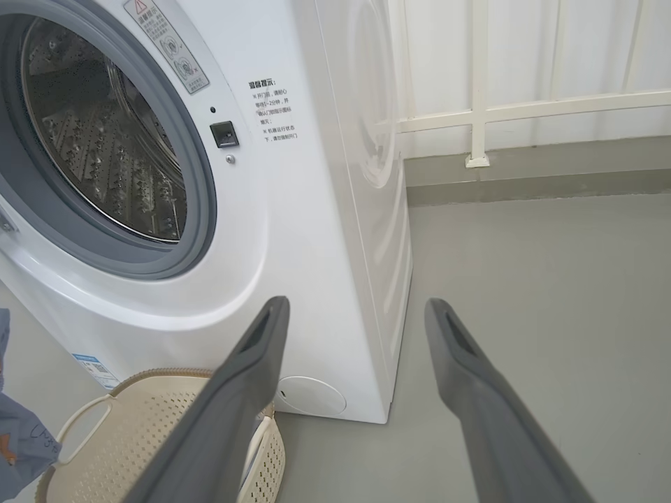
Operator: Does pixel [614, 89] fall at a range of less than 70 centimetres from the camera? Write 1 for yes and 0 for no.
Robot: 0
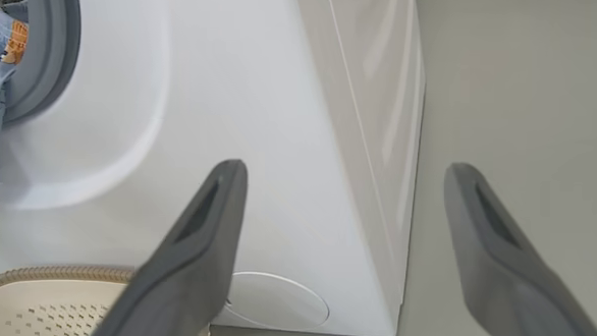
Operator: Does pixel [284, 125] fall at a range of less than 16 centimetres from the camera? Write 1 for yes and 0 for no.
Robot: 0
